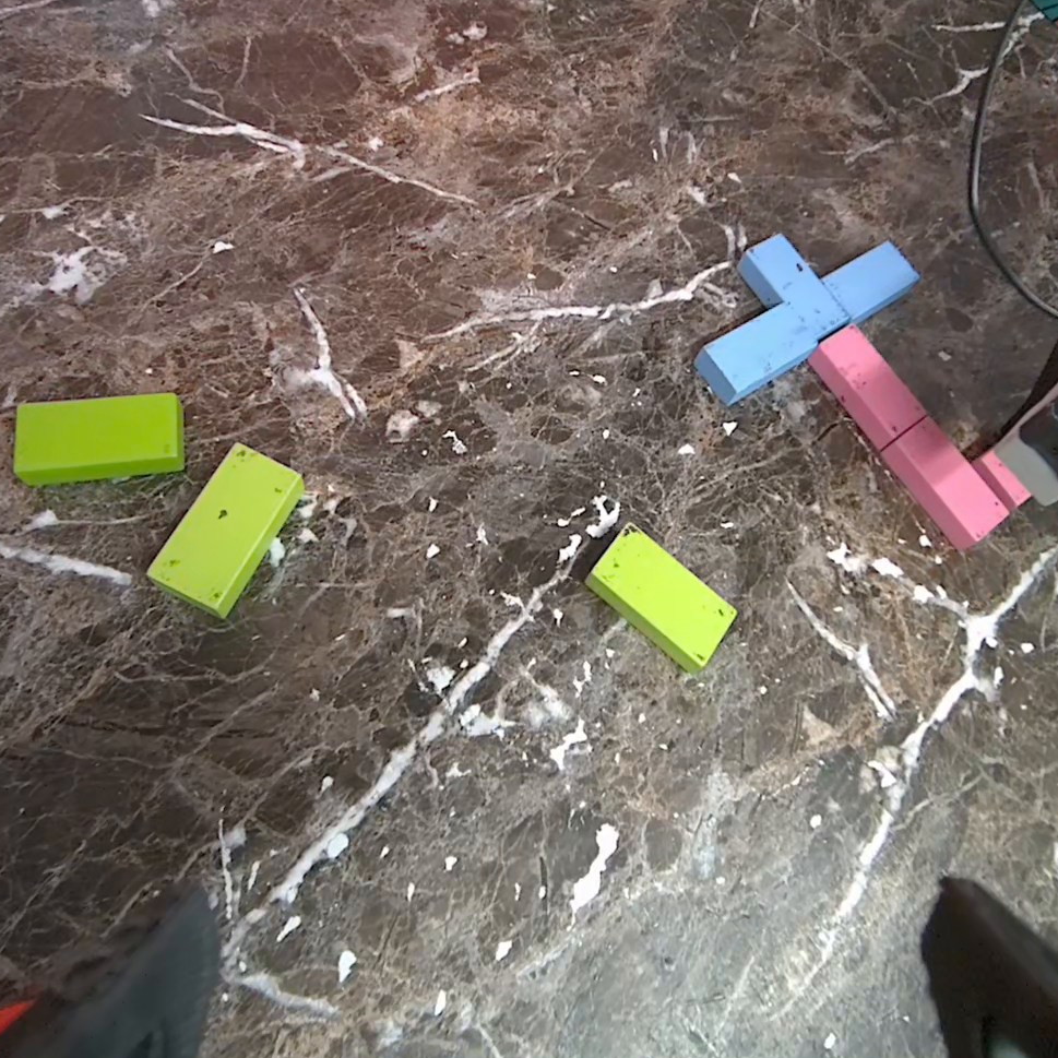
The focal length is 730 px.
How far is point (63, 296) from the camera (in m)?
0.329
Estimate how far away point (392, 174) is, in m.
0.392
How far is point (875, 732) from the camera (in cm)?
32.7
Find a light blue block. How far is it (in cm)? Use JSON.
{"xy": [872, 280], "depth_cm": 41.6}
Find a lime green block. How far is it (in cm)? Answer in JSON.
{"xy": [639, 580], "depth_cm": 31.5}
